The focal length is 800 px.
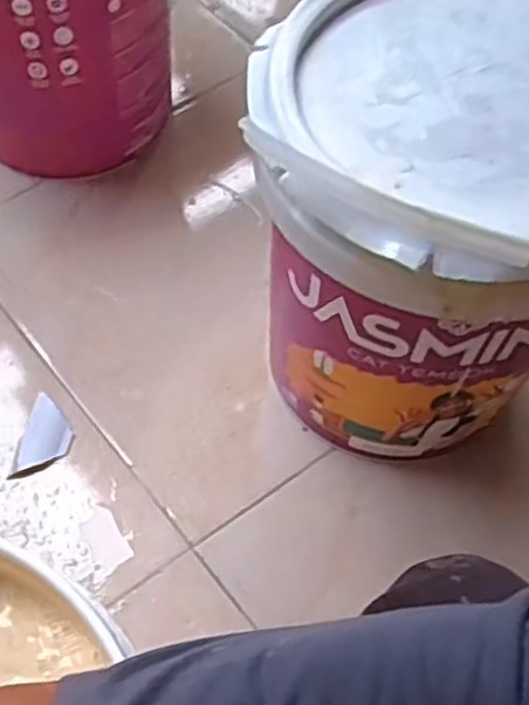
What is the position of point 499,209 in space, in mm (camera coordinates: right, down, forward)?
(146, -86, 541)

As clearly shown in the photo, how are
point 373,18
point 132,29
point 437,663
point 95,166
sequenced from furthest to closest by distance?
point 95,166 > point 132,29 > point 373,18 > point 437,663

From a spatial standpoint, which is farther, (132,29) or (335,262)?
(132,29)

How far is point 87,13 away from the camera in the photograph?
32.11 inches

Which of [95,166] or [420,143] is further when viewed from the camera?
[95,166]

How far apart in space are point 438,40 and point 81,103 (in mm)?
413

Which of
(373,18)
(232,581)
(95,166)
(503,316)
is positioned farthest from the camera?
(95,166)

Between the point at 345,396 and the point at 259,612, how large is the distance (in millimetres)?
210

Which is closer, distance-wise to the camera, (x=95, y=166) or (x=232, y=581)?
(x=232, y=581)

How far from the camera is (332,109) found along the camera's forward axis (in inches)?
23.09

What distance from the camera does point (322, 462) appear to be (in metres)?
0.80

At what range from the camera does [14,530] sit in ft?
2.41

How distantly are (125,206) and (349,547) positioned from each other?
474mm

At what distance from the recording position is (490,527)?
78.0cm

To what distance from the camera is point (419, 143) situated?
1.891ft

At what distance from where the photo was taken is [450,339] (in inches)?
23.88

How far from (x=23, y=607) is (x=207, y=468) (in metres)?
0.37

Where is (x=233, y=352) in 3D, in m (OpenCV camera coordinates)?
(-0.034, 0.003, 0.851)

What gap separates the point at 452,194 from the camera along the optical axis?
547mm

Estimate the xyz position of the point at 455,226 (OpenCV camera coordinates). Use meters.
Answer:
(0.104, -0.067, 0.471)

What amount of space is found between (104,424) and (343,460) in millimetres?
242

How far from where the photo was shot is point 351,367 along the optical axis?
67.5 cm

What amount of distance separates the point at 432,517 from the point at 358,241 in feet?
1.17
